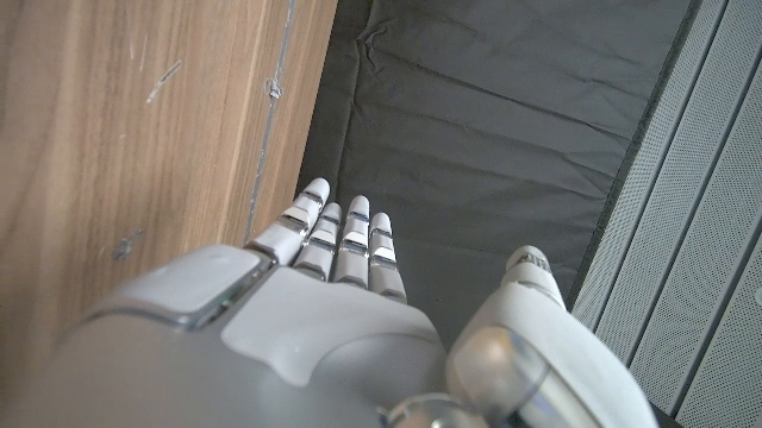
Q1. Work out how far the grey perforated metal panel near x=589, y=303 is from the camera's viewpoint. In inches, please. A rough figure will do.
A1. 55 inches.

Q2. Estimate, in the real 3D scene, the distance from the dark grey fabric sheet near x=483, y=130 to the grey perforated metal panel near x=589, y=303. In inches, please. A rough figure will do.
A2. 49 inches.

